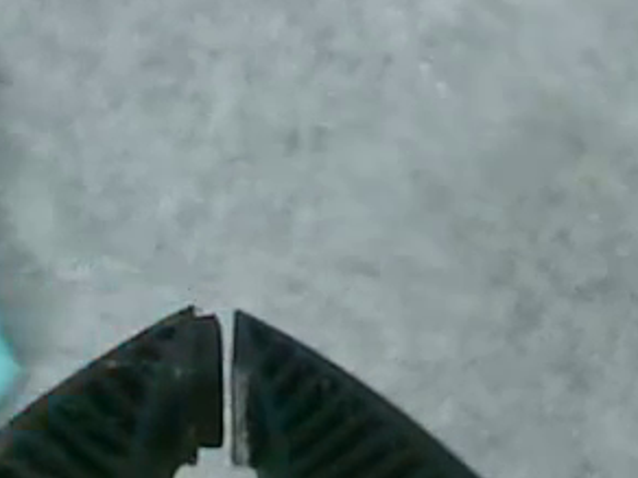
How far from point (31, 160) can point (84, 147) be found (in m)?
0.013

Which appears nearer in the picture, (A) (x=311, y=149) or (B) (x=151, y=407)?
(B) (x=151, y=407)

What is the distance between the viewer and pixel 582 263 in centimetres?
30.0

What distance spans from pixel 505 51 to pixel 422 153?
0.039 metres

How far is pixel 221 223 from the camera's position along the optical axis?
0.262 metres

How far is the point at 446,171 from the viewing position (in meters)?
0.283

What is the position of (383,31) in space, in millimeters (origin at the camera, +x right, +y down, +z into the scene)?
(18, -57, 273)

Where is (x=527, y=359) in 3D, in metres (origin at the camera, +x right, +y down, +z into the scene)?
(0.061, 0.035, 0.297)

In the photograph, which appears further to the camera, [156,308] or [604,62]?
[604,62]

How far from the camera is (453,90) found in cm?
28.2

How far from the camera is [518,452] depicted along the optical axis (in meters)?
0.298

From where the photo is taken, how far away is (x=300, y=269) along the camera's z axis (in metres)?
0.270

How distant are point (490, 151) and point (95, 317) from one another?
0.397 ft

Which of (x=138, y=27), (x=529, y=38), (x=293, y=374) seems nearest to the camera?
(x=293, y=374)

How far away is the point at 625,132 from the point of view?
0.301 meters

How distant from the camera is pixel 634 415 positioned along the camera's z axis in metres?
0.311

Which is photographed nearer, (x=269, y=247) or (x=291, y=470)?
(x=291, y=470)

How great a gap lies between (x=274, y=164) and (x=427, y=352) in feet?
0.231

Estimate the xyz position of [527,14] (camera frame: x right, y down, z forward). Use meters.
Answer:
(0.060, -0.065, 0.288)

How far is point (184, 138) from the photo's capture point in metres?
0.257

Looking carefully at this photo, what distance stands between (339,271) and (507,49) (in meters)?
0.081

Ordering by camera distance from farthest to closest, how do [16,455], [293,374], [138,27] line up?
[138,27] → [293,374] → [16,455]

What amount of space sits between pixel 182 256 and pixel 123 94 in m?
0.045
